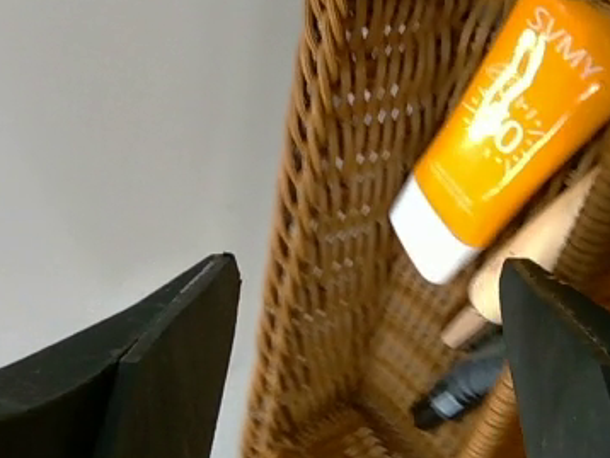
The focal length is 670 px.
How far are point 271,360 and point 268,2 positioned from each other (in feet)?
0.478

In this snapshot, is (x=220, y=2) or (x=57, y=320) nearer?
(x=220, y=2)

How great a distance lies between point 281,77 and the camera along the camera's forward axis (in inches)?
11.43

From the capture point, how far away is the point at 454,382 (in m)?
0.240

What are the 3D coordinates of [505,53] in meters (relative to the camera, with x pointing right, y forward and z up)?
(0.054, 0.173, 0.047)

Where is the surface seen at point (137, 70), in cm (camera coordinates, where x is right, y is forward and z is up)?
(-6.2, 25.2, 5.9)

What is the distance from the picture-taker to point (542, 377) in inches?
4.42

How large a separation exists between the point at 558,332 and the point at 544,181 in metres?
0.094

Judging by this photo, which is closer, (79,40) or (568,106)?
(568,106)

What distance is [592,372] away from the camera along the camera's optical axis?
3.38 inches

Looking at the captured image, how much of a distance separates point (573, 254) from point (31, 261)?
229 mm

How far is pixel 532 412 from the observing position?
12.0 cm

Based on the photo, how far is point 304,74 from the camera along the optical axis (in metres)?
0.201

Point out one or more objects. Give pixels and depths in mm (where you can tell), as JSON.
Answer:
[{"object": "orange tube", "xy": [518, 123], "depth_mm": 176}, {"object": "beige stick", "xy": [535, 251]}]

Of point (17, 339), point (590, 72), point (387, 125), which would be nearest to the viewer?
point (590, 72)

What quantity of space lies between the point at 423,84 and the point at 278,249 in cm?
8.0

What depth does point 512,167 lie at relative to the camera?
0.605ft

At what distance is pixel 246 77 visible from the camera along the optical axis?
280 mm
